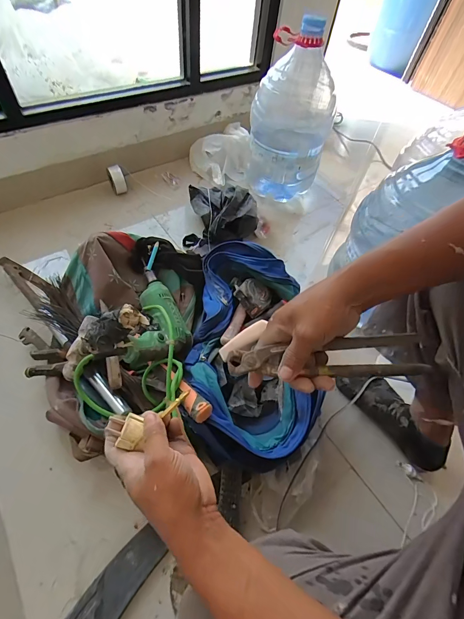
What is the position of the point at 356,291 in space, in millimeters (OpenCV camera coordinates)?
(131, -21, 335)

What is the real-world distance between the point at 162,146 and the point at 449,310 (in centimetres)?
100.9

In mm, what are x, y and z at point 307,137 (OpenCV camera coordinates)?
(230, -528, 929)

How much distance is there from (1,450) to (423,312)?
74.0cm

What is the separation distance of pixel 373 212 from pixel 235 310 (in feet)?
1.15

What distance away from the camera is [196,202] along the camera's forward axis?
92.0cm

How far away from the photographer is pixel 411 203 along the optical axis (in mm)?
596

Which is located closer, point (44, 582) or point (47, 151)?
point (44, 582)

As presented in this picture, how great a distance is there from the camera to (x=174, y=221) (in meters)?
0.96

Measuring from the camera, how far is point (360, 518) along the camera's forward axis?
60.0cm

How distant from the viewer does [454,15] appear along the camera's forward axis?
55.41 inches

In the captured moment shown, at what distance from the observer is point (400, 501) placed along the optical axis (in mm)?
610

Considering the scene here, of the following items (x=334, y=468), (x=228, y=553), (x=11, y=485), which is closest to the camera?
(x=228, y=553)

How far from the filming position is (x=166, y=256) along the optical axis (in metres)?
0.70

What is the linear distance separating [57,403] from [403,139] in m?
1.50

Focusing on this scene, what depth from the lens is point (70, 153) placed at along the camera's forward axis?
2.928 feet

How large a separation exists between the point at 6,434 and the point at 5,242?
20.49 inches

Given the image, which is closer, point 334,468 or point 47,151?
point 334,468

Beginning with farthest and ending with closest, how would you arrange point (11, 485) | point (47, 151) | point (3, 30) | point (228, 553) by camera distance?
1. point (3, 30)
2. point (47, 151)
3. point (11, 485)
4. point (228, 553)

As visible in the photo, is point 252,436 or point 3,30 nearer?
point 252,436

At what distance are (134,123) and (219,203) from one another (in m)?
0.41

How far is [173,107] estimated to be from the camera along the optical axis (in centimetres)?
97.2

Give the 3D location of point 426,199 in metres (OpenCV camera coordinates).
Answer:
(0.362, -0.209, 0.585)
